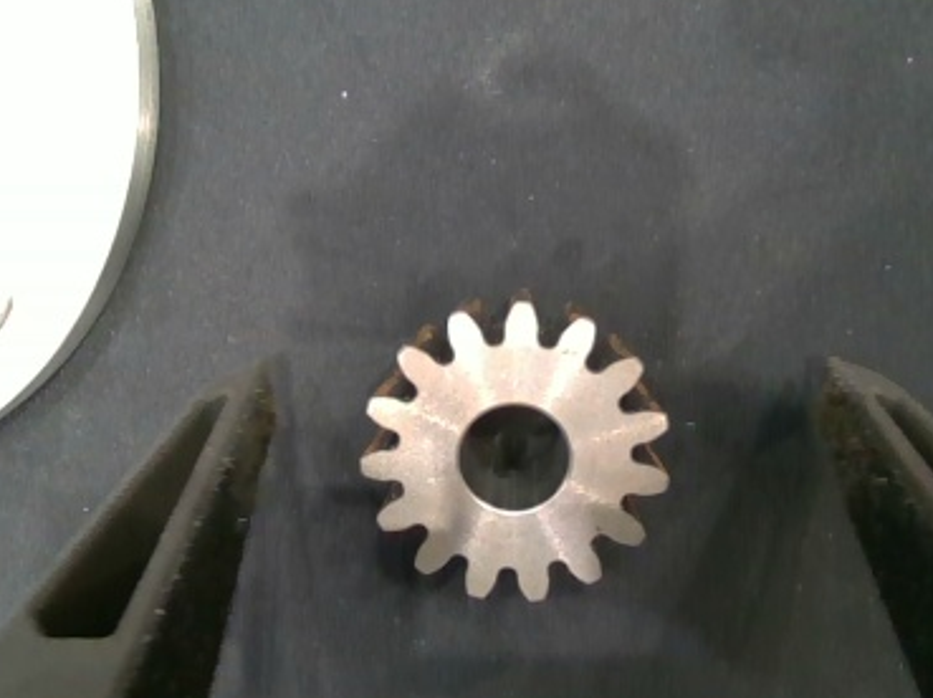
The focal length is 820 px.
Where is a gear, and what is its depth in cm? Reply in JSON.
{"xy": [512, 464], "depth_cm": 13.8}
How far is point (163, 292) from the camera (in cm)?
13.6
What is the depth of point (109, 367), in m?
0.139
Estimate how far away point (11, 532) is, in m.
0.148
